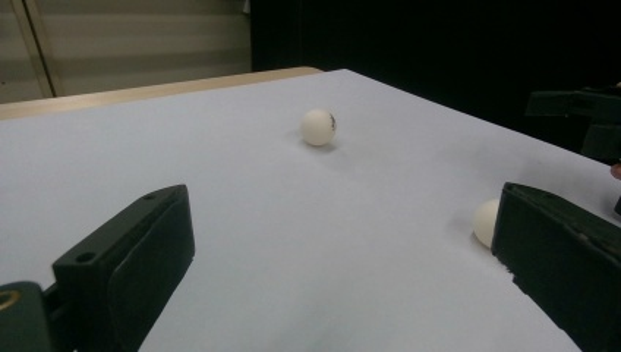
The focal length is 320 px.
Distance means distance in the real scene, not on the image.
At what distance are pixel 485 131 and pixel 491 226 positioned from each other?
288mm

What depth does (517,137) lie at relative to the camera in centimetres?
47.1

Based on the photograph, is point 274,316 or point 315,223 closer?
point 274,316

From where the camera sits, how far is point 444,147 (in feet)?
1.315

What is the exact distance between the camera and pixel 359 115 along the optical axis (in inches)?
17.79

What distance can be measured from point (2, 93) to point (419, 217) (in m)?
1.496

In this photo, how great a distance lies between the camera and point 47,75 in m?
1.187

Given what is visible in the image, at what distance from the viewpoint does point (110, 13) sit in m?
1.244

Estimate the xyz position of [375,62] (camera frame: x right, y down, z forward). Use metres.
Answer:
(0.228, -0.401, 1.116)

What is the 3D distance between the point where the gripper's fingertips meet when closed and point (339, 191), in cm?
17.8

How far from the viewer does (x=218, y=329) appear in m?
0.169

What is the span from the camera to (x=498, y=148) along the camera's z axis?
42.2cm

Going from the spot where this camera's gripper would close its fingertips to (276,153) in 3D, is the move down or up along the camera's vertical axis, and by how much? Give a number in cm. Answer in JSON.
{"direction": "up", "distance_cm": 3.1}

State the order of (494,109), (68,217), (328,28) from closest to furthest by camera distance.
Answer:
(68,217), (494,109), (328,28)

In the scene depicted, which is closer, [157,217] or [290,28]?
[157,217]

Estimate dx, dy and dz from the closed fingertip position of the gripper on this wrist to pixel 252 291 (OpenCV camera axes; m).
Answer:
(-0.045, 0.062, 0.077)

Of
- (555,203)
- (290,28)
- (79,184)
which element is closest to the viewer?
(555,203)

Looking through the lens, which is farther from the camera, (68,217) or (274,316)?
(68,217)

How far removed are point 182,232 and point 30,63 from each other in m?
1.501

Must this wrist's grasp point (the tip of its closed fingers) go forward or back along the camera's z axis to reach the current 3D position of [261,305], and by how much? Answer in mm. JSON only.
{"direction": "forward", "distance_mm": 70}

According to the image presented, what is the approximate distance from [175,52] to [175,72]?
0.312 feet

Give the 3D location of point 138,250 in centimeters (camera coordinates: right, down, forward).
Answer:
(-3.5, 1.5, 6.5)

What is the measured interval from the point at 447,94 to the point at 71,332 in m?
1.027

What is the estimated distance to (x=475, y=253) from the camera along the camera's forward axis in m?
0.245

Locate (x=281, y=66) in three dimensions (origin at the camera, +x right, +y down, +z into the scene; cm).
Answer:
(-13.2, -49.9, 144.8)

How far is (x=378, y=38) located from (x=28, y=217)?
1091mm

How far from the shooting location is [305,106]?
450 mm
